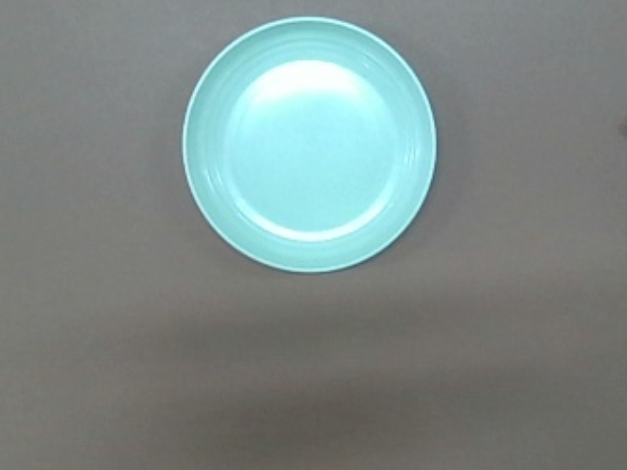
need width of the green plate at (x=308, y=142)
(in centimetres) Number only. 19.6
